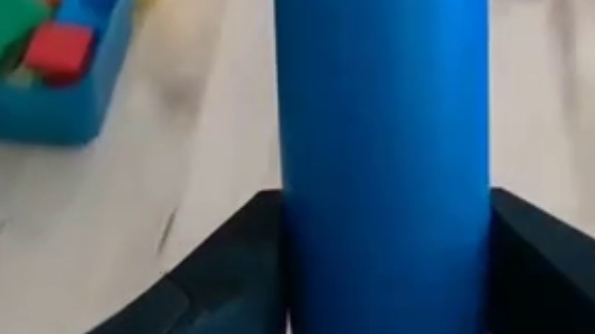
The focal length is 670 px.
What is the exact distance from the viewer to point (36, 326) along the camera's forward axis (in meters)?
0.342

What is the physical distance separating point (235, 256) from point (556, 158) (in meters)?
0.388

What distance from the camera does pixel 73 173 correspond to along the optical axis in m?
0.388

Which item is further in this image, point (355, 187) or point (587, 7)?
point (587, 7)

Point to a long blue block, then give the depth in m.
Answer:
(386, 117), 0.081 m

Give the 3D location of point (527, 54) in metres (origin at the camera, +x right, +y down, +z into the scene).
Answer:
(0.165, -0.080, 0.472)

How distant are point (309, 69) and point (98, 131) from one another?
0.337 meters

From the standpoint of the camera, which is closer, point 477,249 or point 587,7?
point 477,249

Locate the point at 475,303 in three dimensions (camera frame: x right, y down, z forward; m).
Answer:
(0.024, 0.018, 0.090)

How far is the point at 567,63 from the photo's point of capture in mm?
472

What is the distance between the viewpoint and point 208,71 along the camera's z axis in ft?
1.427

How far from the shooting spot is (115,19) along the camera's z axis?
1.228ft

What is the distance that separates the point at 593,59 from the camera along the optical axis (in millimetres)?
476

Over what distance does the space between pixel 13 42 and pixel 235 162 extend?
0.459ft

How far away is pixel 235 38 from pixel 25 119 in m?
0.149

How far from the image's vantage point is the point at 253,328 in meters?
0.077

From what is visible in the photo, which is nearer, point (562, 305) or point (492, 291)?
point (562, 305)

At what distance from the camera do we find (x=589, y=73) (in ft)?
1.535
